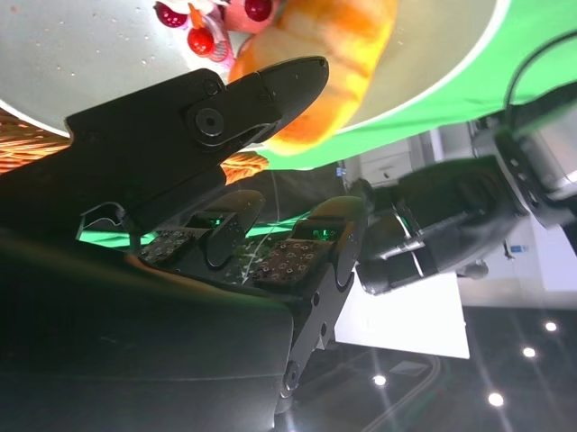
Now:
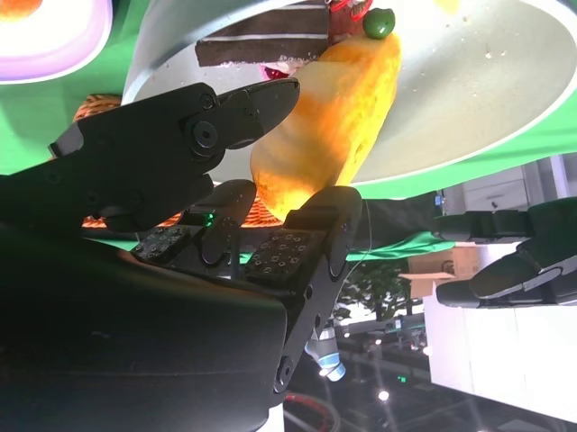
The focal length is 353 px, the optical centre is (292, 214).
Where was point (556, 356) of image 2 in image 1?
[434, 304]
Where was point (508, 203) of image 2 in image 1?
[397, 173]
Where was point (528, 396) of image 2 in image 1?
[413, 340]
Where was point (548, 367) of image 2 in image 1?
[428, 314]
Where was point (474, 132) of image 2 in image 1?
[392, 89]
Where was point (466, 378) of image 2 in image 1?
[364, 333]
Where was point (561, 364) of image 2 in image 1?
[437, 310]
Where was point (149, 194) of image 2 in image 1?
on the gripper
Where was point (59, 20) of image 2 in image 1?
out of view
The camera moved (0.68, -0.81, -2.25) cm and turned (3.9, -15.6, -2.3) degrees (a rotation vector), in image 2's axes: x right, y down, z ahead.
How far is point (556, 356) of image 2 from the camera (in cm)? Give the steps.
In image 1: (434, 304)
Lens distortion: small
Corrected for the turn = (434, 304) rotated by (-3.9, 15.6, 2.3) degrees = (563, 357)
Disparity in x = 563 − 556 = 7 px, too small to triangulate
Estimated depth ≈ 195.8 cm
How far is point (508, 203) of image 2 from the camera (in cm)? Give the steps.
In image 1: (397, 173)
Lens distortion: small
Corrected for the turn = (397, 173) rotated by (-3.9, 15.6, 2.3) degrees = (514, 200)
Disparity in x = 514 − 508 = 6 px, too small to triangulate
Estimated depth ≈ 190.8 cm
